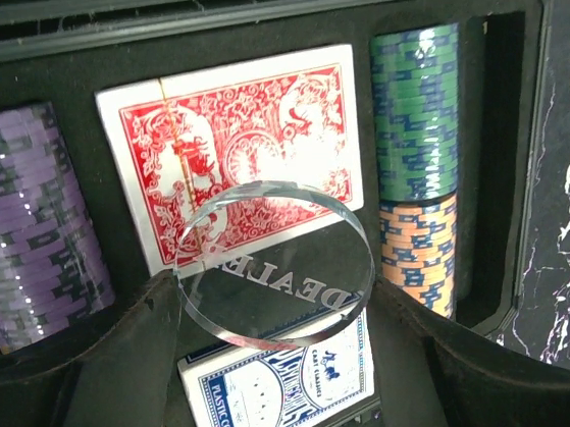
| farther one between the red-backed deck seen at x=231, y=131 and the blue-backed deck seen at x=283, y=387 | the blue-backed deck |
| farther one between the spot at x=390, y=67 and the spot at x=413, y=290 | the spot at x=413, y=290 |
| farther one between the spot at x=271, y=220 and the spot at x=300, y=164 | the spot at x=300, y=164 |
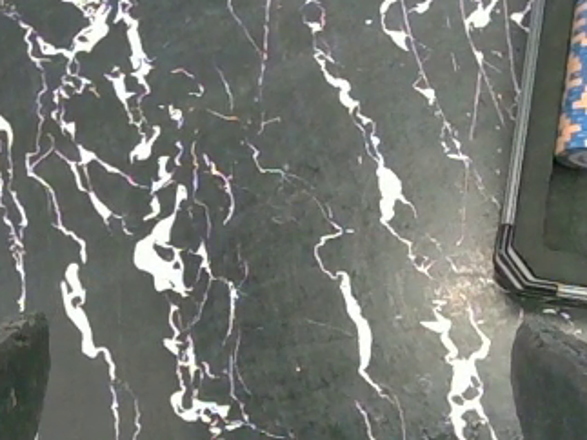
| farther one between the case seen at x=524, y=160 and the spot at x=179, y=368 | the spot at x=179, y=368 |
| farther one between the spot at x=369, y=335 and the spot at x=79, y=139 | the spot at x=79, y=139 |
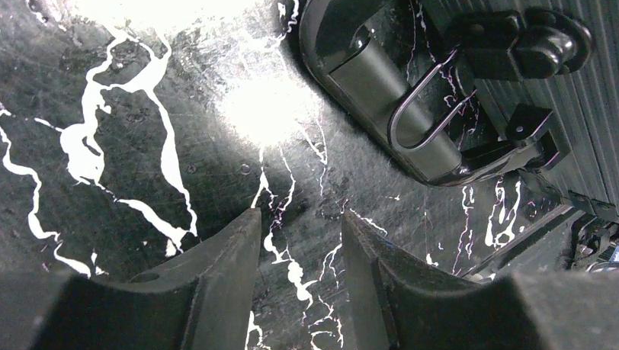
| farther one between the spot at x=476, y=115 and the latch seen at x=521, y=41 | the spot at x=476, y=115 |
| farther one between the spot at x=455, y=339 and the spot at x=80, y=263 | the spot at x=80, y=263 |
